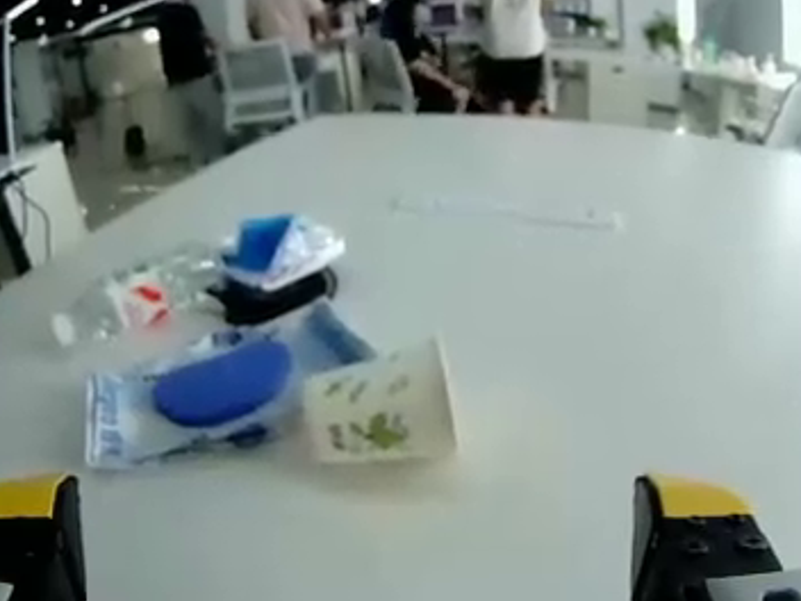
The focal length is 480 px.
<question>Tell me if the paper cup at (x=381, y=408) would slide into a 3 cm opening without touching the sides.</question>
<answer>no</answer>
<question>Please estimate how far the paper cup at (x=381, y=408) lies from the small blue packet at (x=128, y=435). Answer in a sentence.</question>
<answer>That's roughly 18.4 cm.</answer>
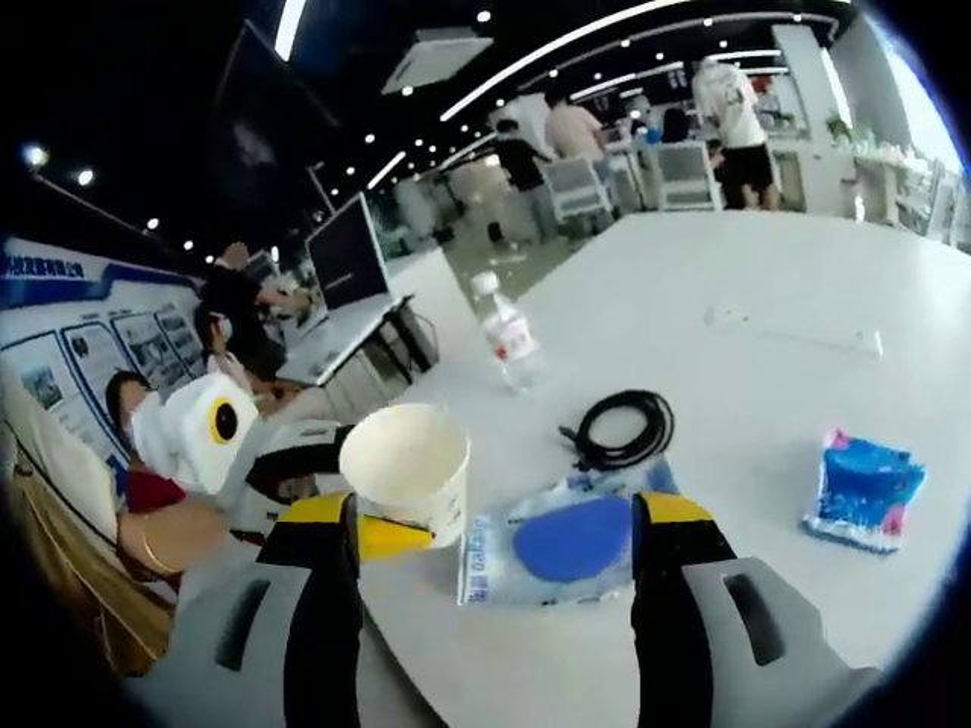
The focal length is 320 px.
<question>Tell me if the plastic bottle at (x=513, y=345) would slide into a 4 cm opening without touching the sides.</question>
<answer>no</answer>
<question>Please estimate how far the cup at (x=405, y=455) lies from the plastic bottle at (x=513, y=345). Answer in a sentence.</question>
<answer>That's roughly 25.3 cm.</answer>
